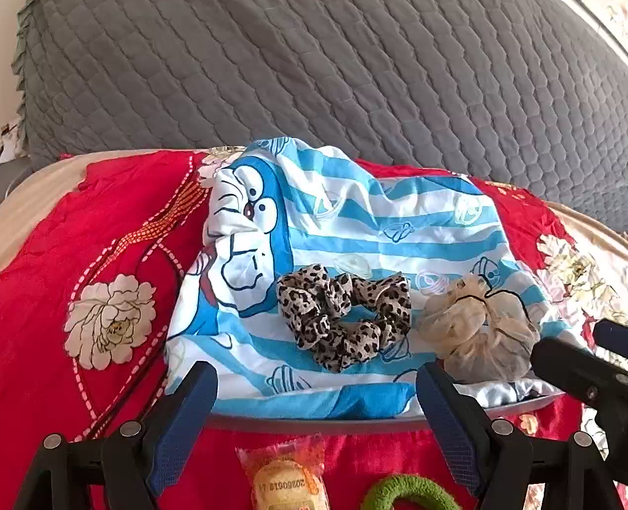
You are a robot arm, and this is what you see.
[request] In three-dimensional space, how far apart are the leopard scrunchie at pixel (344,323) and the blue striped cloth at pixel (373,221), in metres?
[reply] 0.121 m
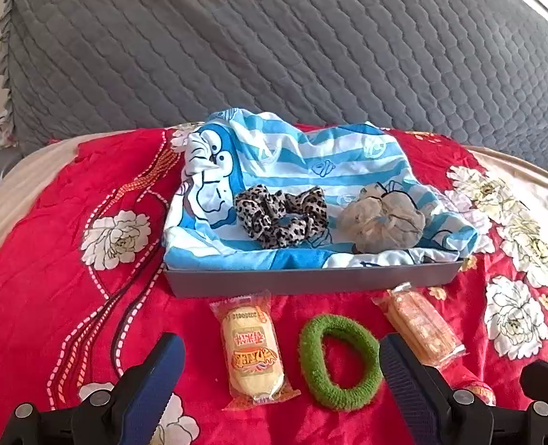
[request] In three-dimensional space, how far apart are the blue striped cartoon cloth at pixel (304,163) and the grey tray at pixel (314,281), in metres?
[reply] 0.197 m
